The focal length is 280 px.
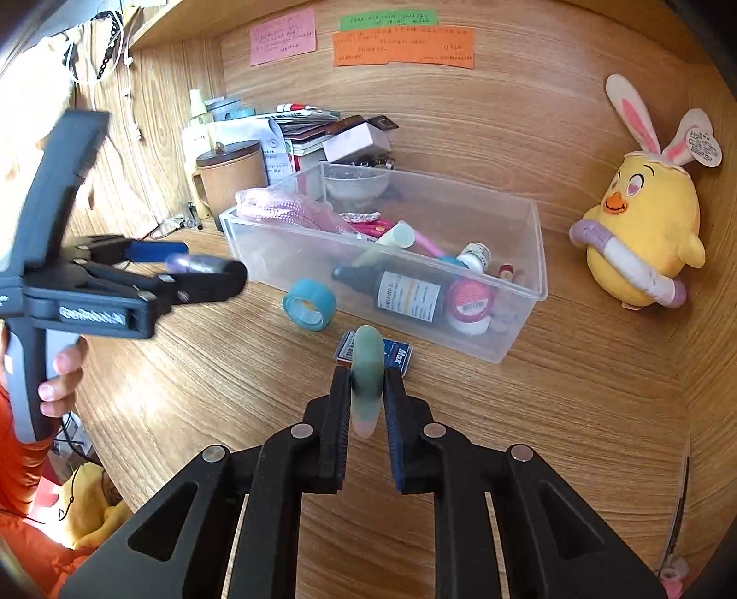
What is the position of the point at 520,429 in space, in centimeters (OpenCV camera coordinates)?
(9.9, 8.3, 15.2)

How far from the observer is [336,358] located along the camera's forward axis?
0.201 meters

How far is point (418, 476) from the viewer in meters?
0.062

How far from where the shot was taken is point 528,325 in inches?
8.62

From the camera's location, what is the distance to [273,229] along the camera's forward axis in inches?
7.91

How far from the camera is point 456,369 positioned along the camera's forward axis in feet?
0.629

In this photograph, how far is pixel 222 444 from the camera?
0.148 meters

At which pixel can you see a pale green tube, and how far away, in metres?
[367, 380], 0.109 metres

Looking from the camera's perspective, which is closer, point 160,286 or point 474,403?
point 160,286

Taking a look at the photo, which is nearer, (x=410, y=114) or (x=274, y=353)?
(x=274, y=353)

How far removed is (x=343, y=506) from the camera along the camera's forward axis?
12.4 cm

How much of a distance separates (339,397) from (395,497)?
0.285ft

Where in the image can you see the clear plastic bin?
(529, 257)

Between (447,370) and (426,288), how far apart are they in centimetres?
6.2

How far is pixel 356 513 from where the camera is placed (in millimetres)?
121

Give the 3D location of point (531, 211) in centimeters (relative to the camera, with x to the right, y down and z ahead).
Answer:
(15.4, -8.4, 22.8)

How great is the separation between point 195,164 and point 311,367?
367 millimetres

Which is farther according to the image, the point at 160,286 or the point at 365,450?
the point at 365,450

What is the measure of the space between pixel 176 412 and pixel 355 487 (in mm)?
138
